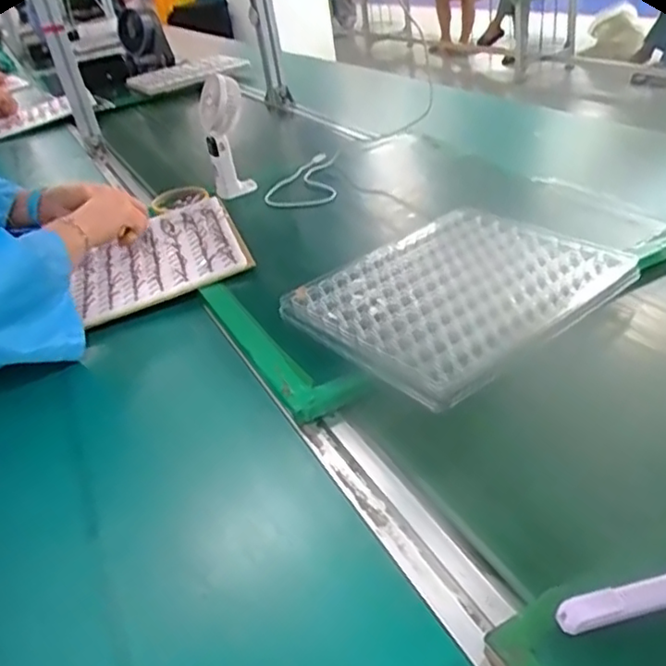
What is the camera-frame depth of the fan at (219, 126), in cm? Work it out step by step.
Opposite edges: (215, 73), (237, 198)
Real size across the line of sight ≈ 19.4 cm
Size in the image = √((237 − 215)² + (198 − 73)²) = 127 px
Focal length ≈ 630 px
Depth = focal length × real size / size in the image = 630 × 19.4 / 127 = 96.2 cm
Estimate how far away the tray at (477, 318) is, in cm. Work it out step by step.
Opposite edges: (279, 309), (638, 262)
Real size across the line of sight ≈ 37.2 cm
Size in the image = √((638 − 279)² + (309 − 262)²) = 362 px
Depth = focal length × real size / size in the image = 630 × 37.2 / 362 = 64.7 cm
